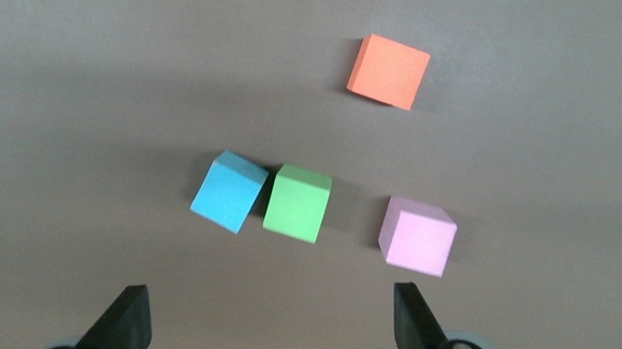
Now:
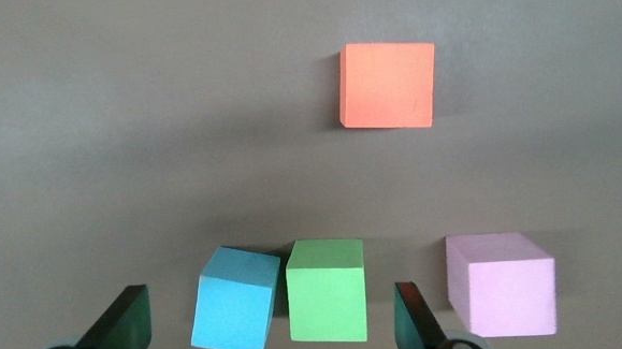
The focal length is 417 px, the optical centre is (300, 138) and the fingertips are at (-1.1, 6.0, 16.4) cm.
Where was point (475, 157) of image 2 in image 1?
[430, 144]
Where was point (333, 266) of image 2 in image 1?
[309, 184]
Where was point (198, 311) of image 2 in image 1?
[204, 184]
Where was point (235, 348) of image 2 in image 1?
[221, 220]
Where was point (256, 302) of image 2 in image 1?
[246, 192]
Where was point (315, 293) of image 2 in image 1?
[290, 198]
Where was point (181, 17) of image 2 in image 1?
out of view
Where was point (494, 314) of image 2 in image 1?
[406, 250]
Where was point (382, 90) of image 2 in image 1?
[384, 74]
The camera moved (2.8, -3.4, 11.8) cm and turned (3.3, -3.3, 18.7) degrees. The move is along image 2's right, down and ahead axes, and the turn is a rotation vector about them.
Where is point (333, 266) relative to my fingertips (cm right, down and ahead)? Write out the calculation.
In image 1: (309, 184)
Lens distortion: small
With the camera's turn undone = (309, 184) rotated by (-3.3, 3.3, -18.7) degrees = (351, 199)
Parallax in y = 199 − 266 = -67 px
Pixels from centre = 199 − 138 = 61 px
Depth = (focal length × move down − pixels from centre × move ahead) ÷ parallax = (417 × (-3.4) − 61 × 11.8) ÷ (-67) = (-1417.8 − 719.8) ÷ (-67) = -2137.6 ÷ (-67) = 31.9 cm
Right of the camera = (x − centre x) × depth ÷ focal length = (333 − 300) × 31.9 ÷ 417 = 2.5 cm
Down from the camera = (y − centre y) × depth ÷ focal length = (266 − 138) × 31.9 ÷ 417 = 9.8 cm
From the fingertips = (right, down, depth) − fingertips = (2.5, 9.8, 31.9) − (-1.1, 6.0, 16.4) = (3.6, 3.8, 15.5) cm
Between the fingers? no
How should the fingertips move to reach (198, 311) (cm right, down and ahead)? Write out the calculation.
In image 1: (204, 184)
Lens distortion: small
With the camera's turn undone = (204, 184) rotated by (-3.3, 3.3, -18.7) degrees = (251, 232)
Parallax in y = 232 − 311 = -79 px
Pixels from centre = 232 − 138 = 94 px
Depth = (focal length × move down − pixels from centre × move ahead) ÷ parallax = (417 × (-3.4) − 94 × 11.8) ÷ (-79) = (-1417.8 − 1109.2) ÷ (-79) = -2527 ÷ (-79) = 32.0 cm
Right of the camera ≈ -7.9 cm
Down from the camera ≈ 13.5 cm
From the fingertips = (right, down, depth) − fingertips = (-7.9, 13.5, 32.0) − (-1.1, 6.0, 16.4) = (-6.8, 7.5, 15.6) cm
Between the fingers? no
